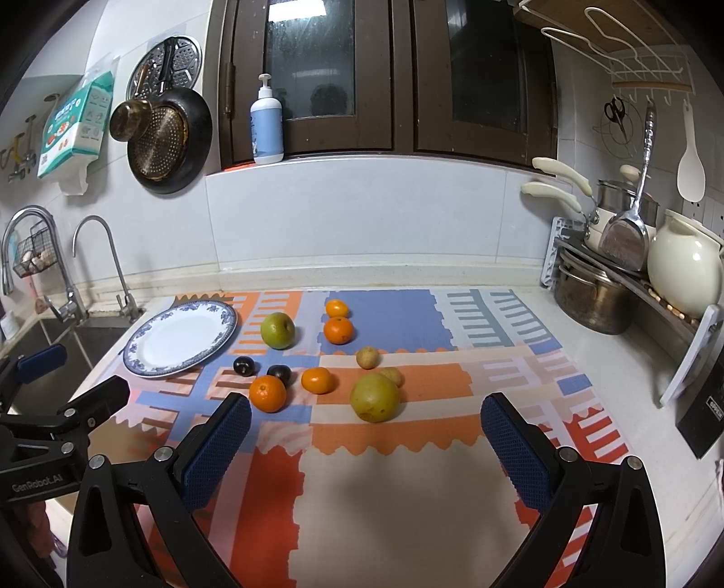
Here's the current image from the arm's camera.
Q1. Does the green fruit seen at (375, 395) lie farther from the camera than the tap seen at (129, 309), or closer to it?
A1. Closer.

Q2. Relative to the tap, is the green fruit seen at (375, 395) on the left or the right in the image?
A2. Right.

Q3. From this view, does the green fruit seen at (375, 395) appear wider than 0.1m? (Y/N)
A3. N.

